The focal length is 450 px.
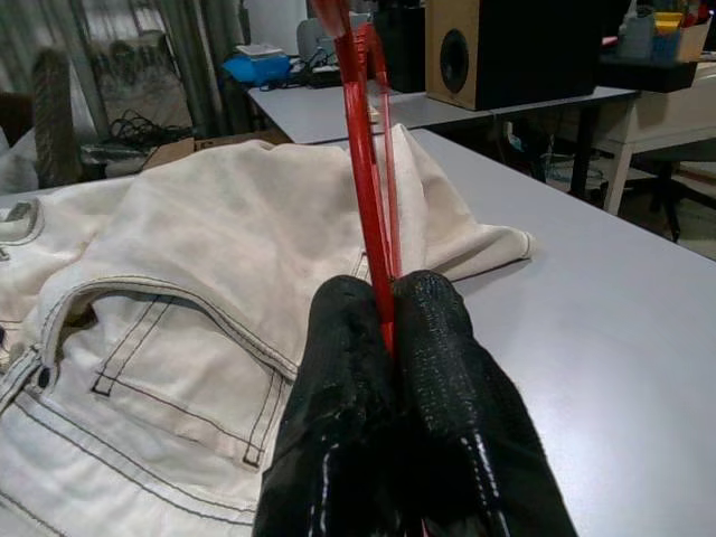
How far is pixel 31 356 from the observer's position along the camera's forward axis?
0.19m

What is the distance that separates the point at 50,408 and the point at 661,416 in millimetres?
268

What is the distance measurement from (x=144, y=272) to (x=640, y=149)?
3.372ft

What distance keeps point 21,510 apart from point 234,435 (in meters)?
0.07

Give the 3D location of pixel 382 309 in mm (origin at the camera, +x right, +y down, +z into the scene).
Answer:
(4, 8, 86)

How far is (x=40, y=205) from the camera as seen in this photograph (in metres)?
0.33

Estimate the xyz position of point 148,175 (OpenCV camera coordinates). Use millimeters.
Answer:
(-123, -54, 263)

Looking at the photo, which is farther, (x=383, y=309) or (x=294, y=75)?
(x=294, y=75)

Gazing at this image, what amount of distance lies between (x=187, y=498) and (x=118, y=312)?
0.08 m

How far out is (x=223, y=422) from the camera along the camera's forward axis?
0.621 ft

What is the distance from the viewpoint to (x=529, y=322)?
27.6cm

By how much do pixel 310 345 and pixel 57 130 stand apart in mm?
1365

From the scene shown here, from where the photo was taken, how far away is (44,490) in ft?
0.54

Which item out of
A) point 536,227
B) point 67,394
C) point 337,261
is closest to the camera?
point 67,394

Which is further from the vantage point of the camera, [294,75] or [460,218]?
[294,75]

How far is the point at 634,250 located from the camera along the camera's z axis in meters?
0.34

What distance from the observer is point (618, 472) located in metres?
0.19

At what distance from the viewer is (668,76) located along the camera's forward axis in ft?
2.64

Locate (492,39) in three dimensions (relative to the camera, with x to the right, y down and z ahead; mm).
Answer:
(225, -382, 753)

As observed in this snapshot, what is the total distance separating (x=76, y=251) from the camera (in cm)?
30.9

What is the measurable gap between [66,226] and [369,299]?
317mm

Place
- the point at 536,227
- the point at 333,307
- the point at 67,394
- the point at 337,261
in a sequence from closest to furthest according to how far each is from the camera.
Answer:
the point at 333,307 < the point at 67,394 < the point at 337,261 < the point at 536,227

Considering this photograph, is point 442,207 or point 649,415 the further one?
point 442,207
